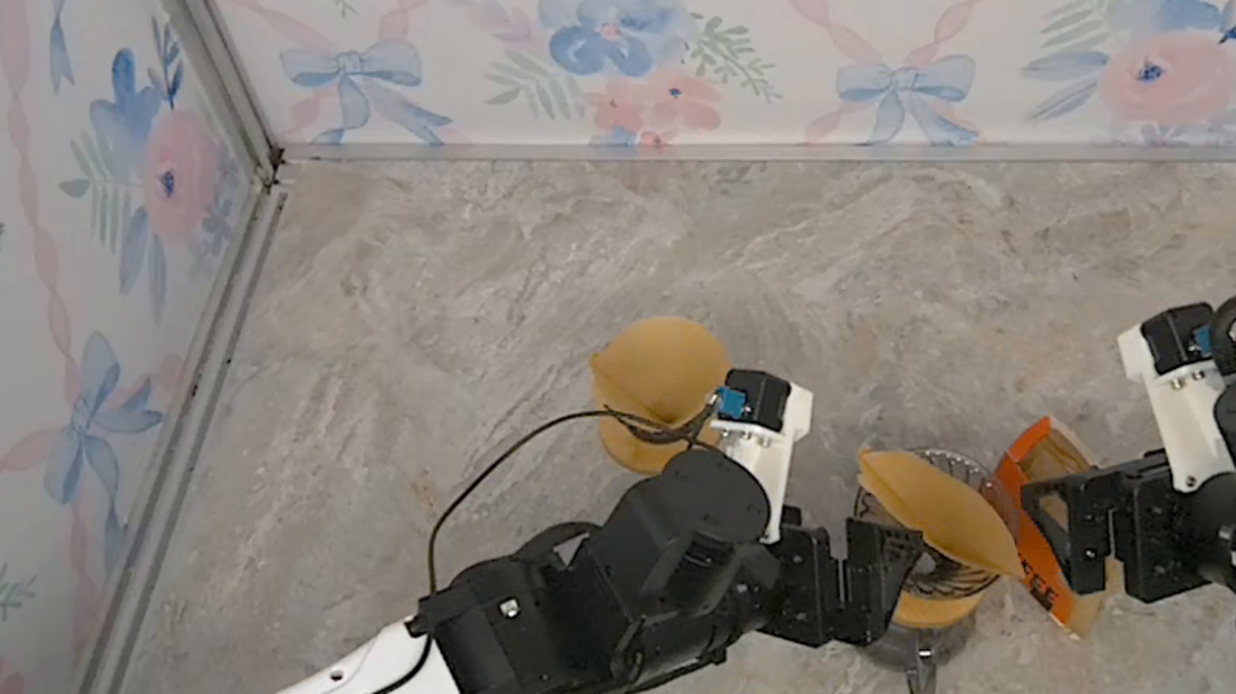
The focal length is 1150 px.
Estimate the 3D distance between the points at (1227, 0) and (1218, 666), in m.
0.638
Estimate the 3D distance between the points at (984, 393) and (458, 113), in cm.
63.3
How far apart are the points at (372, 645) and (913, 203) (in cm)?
81.7
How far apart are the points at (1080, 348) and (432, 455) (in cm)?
60.4
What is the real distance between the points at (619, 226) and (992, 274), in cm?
38.1
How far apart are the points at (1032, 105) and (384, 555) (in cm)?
79.5
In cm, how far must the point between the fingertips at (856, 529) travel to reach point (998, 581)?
11.0
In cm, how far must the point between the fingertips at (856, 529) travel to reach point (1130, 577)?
18.2
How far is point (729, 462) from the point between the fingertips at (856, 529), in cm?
18.8
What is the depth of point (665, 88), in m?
1.231
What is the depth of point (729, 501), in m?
0.547
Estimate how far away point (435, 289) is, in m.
1.132
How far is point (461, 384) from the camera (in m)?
1.062
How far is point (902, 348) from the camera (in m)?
1.091
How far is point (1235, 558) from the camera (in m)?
0.559
